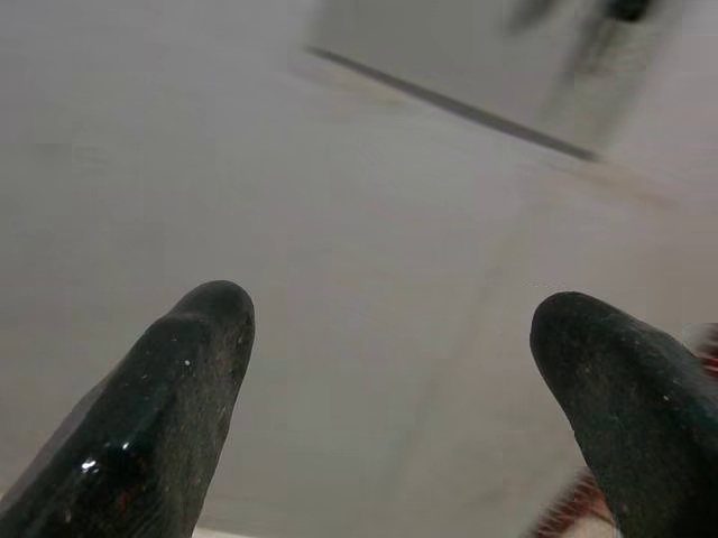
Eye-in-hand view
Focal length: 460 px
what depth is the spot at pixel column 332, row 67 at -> 394 millimeters
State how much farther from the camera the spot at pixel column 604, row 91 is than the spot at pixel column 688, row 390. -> 355 millimeters
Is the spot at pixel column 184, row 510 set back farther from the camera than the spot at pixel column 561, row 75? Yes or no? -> No
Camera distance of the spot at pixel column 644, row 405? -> 67 millimeters
